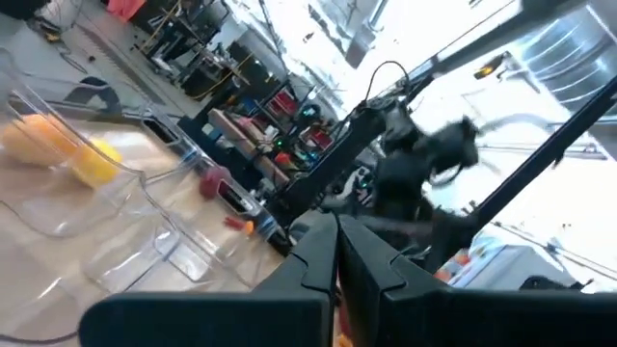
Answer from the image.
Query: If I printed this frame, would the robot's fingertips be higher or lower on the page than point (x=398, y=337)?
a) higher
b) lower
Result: a
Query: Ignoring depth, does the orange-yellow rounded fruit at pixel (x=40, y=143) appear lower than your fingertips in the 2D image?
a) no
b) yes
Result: a
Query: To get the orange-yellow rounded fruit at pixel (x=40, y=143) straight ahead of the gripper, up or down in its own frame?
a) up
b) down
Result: b
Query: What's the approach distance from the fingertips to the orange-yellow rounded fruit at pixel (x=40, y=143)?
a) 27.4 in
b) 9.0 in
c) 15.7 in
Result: b
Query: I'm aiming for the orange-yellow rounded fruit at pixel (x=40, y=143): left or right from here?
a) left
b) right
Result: a
